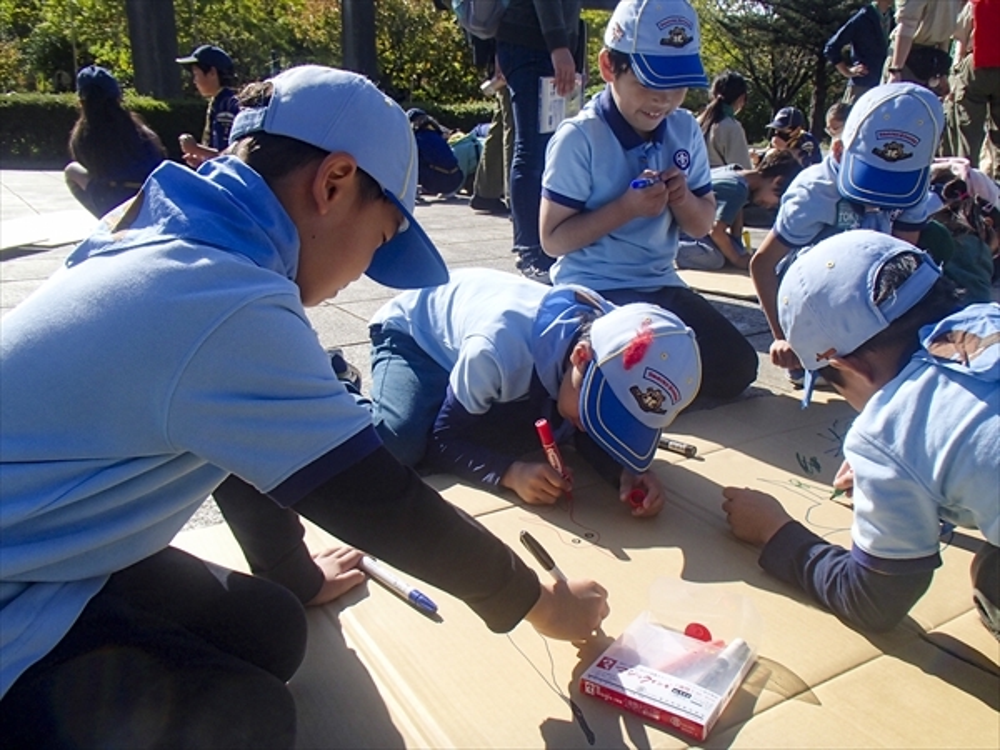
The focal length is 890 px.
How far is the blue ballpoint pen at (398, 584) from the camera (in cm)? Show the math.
Opposite edges: (361, 560), (438, 613)
Real size across the view: about 16.7 cm
Apparent size = sqrt((438 - 361)^2 + (613 - 560)^2) = 93 px
Distance = focal length * real size / apparent size = 890 * 16.7 / 93 = 159.8 cm
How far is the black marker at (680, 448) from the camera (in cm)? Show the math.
Opposite edges: (658, 442), (696, 453)
Real size across the view: about 10.2 cm
Apparent size = sqrt((696 - 658)^2 + (453 - 442)^2) = 40 px
Distance = focal length * real size / apparent size = 890 * 10.2 / 40 = 226.9 cm
